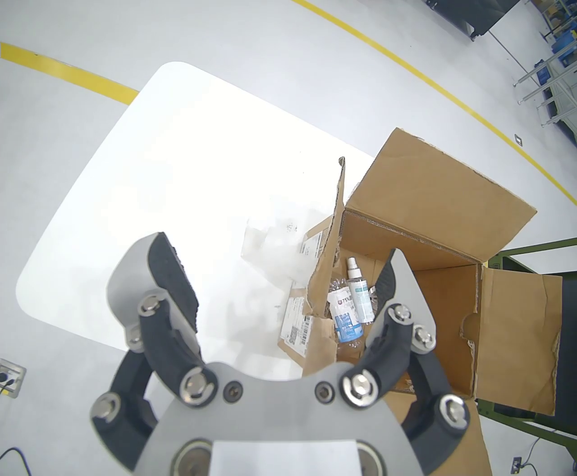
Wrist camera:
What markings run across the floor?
Yellow stripes run across the light grey floor.
Estimate, in the real 3D scene, the distance from the point at (x=394, y=305) to the point at (x=300, y=325).
0.276 meters.
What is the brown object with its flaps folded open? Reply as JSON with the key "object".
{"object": "cardboard box"}
I want to know how far the point at (x=85, y=33) is from the box at (x=414, y=192).
1.829 meters.
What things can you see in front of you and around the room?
I can see a white table, an open cardboard box with bottles inside, my gripper fingers, and a grey floor with yellow lines.
Depth estimate for the box at (x=414, y=192), please.
0.301 meters.
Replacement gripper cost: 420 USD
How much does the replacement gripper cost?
The replacement gripper costs 420 USD.
Tell which is farther away: the point at (x=381, y=132) or the point at (x=394, y=305).
The point at (x=381, y=132).
